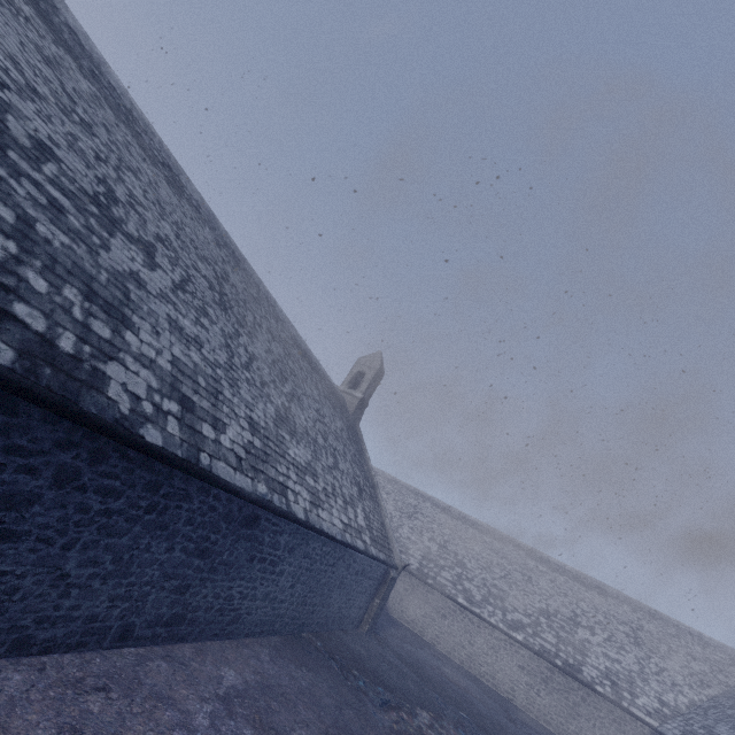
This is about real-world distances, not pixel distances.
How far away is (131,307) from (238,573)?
577cm

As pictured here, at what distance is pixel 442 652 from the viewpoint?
872 inches

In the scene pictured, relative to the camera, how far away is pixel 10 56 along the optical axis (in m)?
5.68

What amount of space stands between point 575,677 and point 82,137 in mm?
29795

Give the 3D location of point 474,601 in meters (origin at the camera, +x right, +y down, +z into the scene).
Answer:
(6.87, 14.95, 23.52)

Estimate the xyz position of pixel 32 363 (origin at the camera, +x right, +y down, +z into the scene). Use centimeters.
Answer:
(-351, -4, 386)

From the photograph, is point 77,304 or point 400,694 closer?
point 77,304

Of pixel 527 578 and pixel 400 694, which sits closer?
pixel 400 694

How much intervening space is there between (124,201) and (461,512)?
32.3 meters

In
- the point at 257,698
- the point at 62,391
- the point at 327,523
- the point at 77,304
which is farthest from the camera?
the point at 327,523

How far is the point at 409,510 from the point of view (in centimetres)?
3122

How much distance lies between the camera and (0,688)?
4.09 m

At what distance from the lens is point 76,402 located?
13.7 ft

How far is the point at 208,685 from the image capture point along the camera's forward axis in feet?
20.6

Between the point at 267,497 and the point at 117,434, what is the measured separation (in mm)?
3701

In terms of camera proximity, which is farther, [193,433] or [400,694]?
[400,694]

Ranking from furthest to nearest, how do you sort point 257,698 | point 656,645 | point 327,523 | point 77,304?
point 656,645
point 327,523
point 257,698
point 77,304

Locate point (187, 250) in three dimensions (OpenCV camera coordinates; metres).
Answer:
(-4.39, -2.85, 8.98)

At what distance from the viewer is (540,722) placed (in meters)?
19.5

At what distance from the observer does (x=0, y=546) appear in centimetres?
410

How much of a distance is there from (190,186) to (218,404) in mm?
7411

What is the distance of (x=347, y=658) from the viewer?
1151 centimetres

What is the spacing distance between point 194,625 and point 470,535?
87.9 ft
